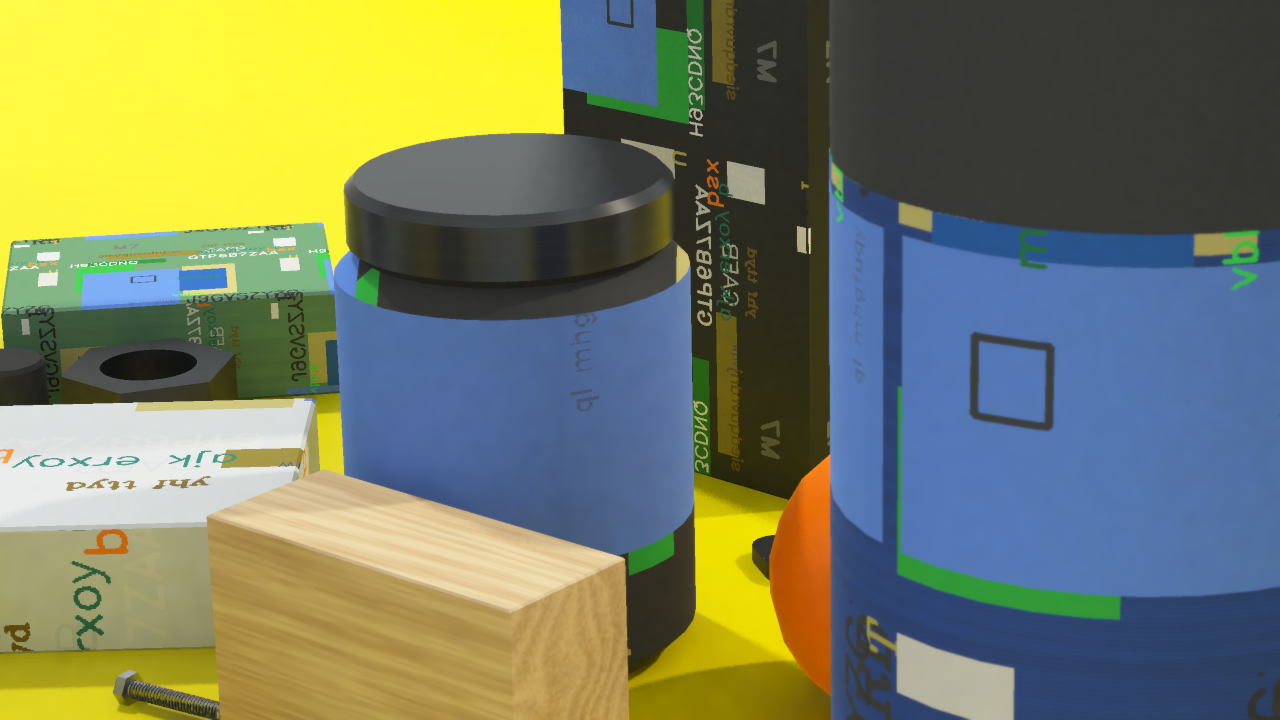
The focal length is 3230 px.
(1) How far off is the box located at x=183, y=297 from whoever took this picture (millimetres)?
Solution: The depth is 836 mm.
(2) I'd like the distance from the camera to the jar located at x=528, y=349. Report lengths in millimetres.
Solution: That's 635 mm.
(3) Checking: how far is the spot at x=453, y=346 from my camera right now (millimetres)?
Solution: It's about 637 mm away.
